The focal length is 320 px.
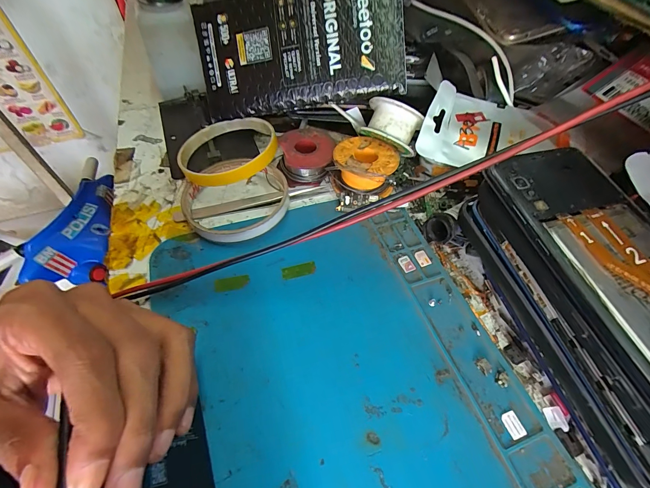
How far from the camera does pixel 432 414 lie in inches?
6.96

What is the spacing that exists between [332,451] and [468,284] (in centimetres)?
14.0

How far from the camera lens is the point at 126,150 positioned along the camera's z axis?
306 millimetres

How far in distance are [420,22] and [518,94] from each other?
11.3cm

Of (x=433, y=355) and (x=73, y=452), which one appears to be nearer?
(x=73, y=452)

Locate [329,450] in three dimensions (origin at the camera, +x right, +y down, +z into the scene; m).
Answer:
(0.002, 0.107, 0.166)

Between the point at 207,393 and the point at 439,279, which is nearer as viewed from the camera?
the point at 207,393

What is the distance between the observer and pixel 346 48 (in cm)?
25.2

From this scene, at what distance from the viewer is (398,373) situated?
19.0cm

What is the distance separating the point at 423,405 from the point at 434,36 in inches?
10.75

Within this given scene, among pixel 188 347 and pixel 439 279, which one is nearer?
pixel 188 347

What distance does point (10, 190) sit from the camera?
1.390 meters

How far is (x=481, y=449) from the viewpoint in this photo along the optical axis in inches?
6.60

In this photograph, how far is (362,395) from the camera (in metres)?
0.181

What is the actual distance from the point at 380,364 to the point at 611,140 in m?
0.250

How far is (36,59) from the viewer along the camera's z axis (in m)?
1.088

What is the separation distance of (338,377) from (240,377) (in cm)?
5.6

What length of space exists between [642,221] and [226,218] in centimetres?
26.6

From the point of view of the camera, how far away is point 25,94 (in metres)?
1.163

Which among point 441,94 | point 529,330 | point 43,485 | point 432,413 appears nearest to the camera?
point 43,485

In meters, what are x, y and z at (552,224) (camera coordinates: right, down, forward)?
(0.120, -0.011, 0.170)

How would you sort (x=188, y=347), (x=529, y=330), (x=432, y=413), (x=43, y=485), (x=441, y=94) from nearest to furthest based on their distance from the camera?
(x=43, y=485) → (x=188, y=347) → (x=432, y=413) → (x=529, y=330) → (x=441, y=94)

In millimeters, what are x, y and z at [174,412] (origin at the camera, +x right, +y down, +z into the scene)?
(-63, 70, 134)
